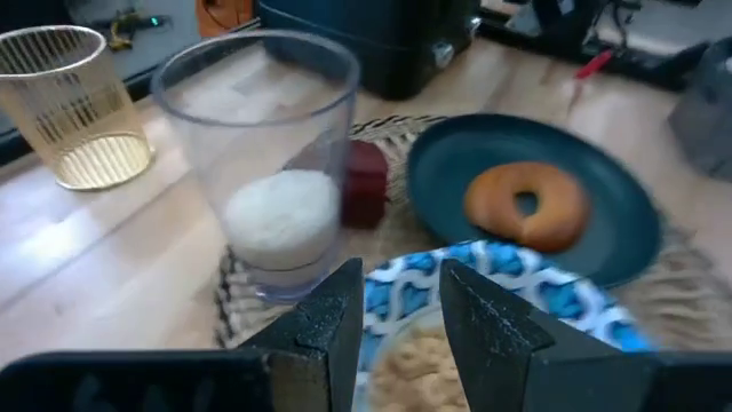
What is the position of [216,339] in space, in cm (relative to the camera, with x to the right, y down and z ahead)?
(-9.5, 8.1, 22.9)

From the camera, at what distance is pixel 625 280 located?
244mm

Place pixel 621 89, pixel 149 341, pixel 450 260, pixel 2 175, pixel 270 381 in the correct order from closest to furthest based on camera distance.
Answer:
pixel 270 381 → pixel 450 260 → pixel 149 341 → pixel 2 175 → pixel 621 89

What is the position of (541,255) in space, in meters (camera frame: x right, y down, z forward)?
(0.130, 0.035, 0.278)

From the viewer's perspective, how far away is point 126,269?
26.0cm

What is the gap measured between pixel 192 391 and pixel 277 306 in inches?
8.64

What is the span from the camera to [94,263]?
262mm

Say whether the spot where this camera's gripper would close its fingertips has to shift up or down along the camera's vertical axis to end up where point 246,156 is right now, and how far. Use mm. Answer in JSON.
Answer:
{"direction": "up", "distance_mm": 40}

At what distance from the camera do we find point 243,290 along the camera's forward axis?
25.1 cm

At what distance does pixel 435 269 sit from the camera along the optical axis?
0.725 feet

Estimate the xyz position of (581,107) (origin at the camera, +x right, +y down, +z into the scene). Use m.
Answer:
(0.261, -0.126, 0.453)

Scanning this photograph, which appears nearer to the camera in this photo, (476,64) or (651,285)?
(651,285)

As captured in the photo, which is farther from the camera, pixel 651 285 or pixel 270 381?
pixel 651 285

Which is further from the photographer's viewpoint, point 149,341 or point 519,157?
point 519,157

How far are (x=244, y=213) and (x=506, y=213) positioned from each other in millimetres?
205

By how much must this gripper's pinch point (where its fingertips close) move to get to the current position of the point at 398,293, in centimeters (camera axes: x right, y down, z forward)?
(0.7, 2.9, 10.2)

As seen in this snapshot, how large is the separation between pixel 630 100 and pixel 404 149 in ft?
1.088

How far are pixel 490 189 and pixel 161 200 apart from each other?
274 millimetres

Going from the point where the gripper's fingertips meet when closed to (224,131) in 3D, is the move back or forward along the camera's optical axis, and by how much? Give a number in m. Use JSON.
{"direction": "forward", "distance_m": 0.024}

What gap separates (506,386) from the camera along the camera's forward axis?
66mm

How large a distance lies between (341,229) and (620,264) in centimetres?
21.0

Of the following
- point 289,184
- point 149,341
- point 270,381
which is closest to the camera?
point 270,381

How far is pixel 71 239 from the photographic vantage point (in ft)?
0.901

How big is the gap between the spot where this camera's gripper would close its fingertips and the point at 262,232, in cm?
9.7

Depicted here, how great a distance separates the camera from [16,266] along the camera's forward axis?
257 millimetres

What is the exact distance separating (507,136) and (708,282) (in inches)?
7.54

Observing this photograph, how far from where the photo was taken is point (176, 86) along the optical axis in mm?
162
